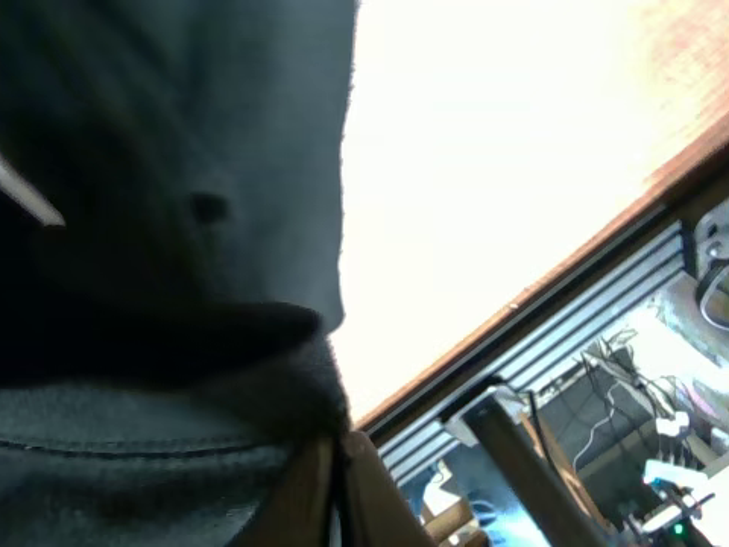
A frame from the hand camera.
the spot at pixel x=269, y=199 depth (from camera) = 6.3 inches
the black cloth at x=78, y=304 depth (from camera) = 5.7 inches
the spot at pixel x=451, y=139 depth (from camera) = 7.7 inches
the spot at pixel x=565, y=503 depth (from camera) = 10.3 inches
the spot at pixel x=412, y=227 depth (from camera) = 8.6 inches
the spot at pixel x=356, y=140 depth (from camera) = 7.0 inches
